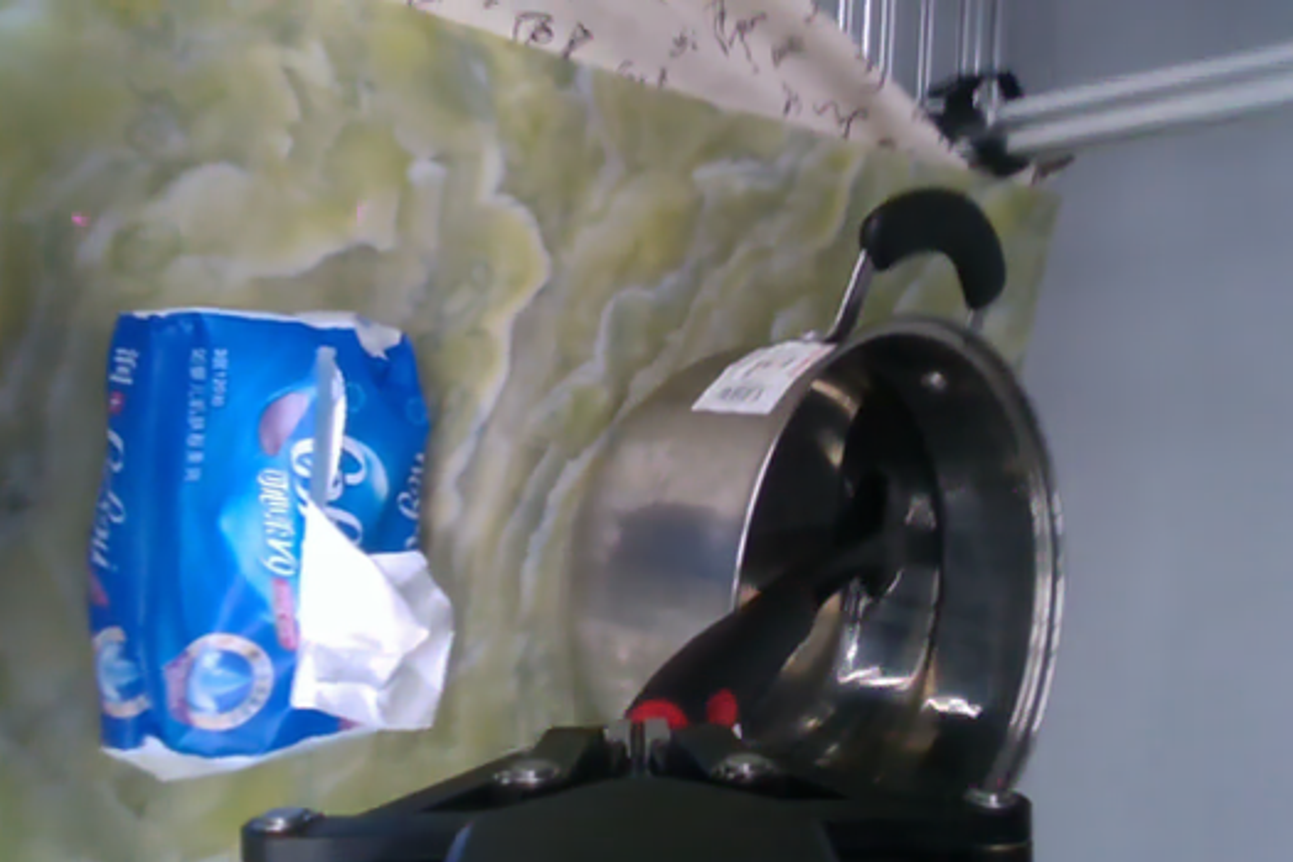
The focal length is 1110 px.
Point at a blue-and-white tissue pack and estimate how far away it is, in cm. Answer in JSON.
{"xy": [267, 599], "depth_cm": 35.8}
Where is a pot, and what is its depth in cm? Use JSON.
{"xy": [895, 700], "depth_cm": 56.2}
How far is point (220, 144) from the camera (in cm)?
38.5
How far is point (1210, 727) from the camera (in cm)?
77.2
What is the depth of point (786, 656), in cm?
36.4
